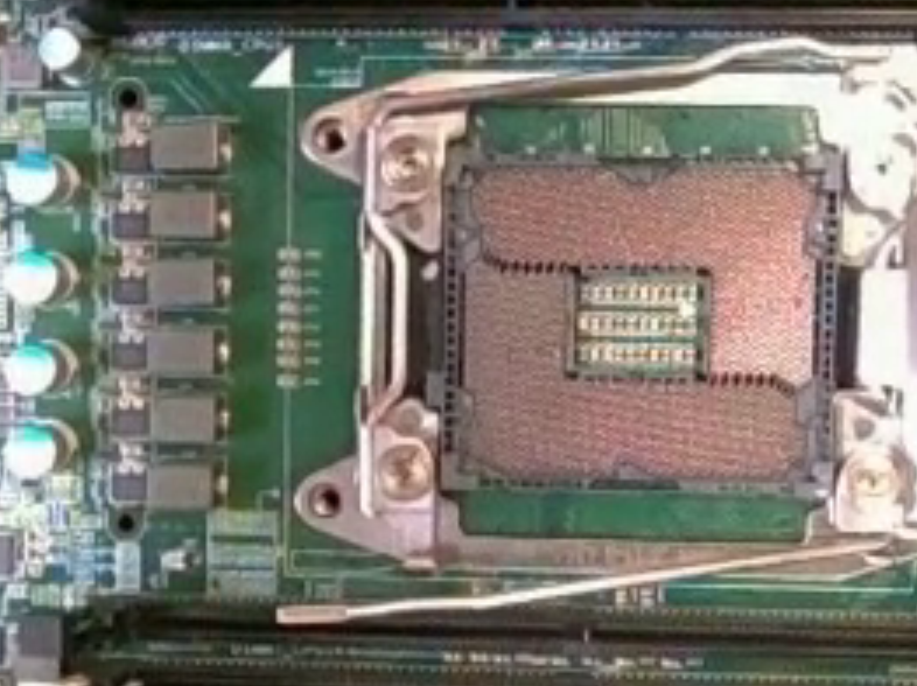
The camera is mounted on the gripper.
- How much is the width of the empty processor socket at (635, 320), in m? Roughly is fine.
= 0.06
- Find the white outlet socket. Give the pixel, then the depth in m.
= Not in the image.
